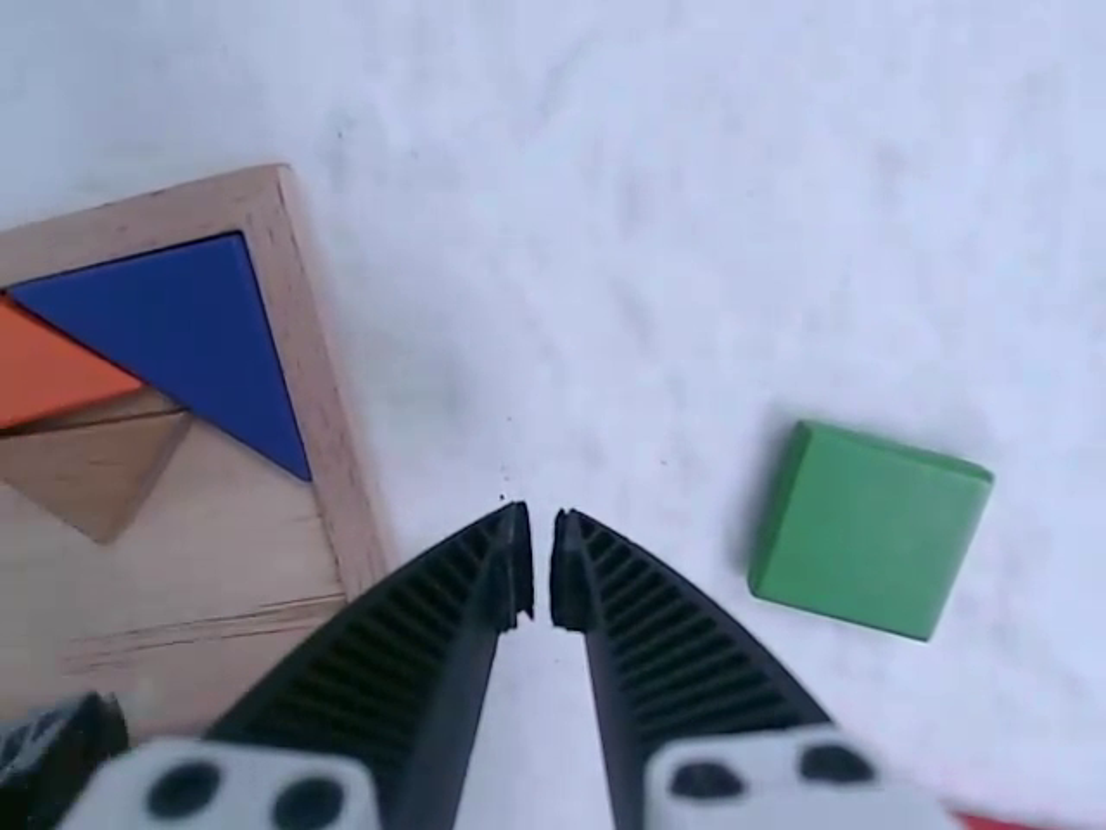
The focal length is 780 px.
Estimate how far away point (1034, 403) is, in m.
0.148
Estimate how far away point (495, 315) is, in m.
0.149
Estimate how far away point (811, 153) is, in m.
0.139
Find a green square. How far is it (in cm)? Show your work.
Location: (875, 528)
Edge pixels: (843, 620), (892, 442)
Size in pixels = sqrt((892 - 843)^2 + (620 - 442)^2) = 185 px
Real size: about 3.6 cm
Depth = focal length * real size / size in pixels = 780 * 3.6 / 185 = 15.2 cm
